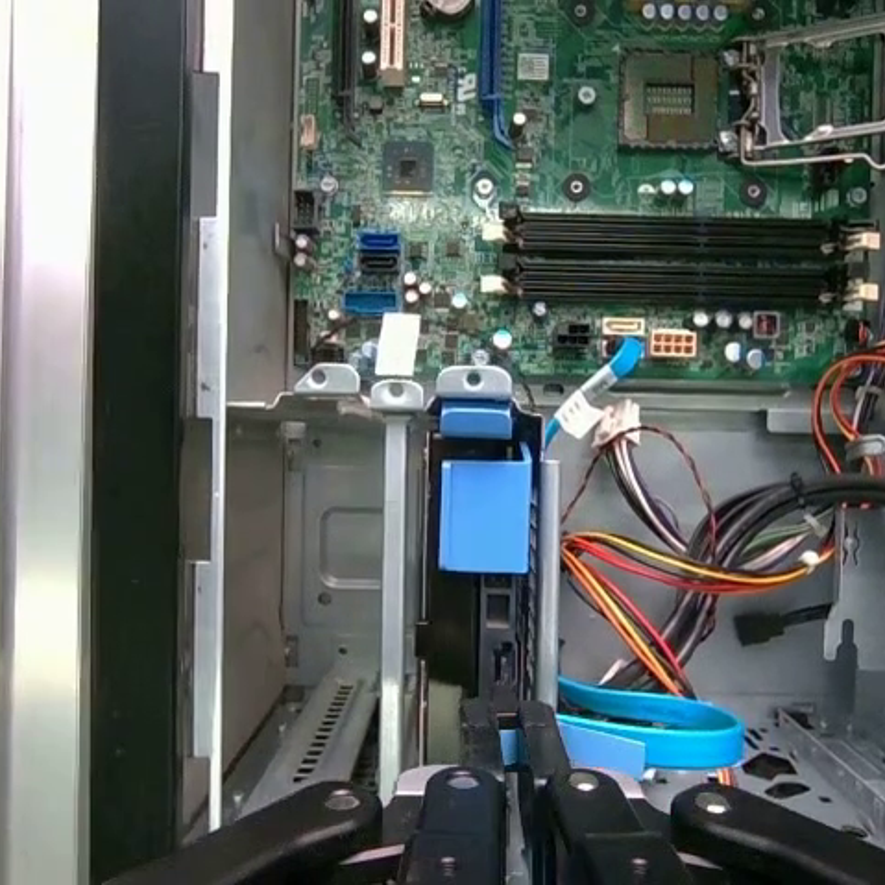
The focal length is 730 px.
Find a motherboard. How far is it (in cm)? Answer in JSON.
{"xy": [520, 178], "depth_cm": 30.7}
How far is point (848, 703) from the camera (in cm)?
32.3
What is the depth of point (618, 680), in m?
0.253
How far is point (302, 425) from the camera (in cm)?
32.5
